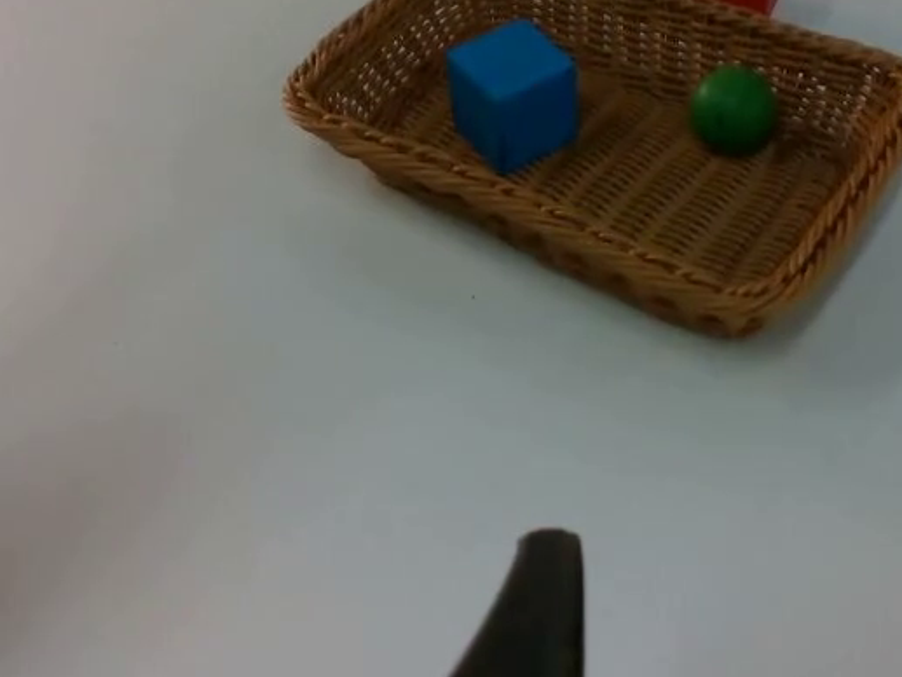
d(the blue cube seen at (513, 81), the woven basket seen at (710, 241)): 0.126 m
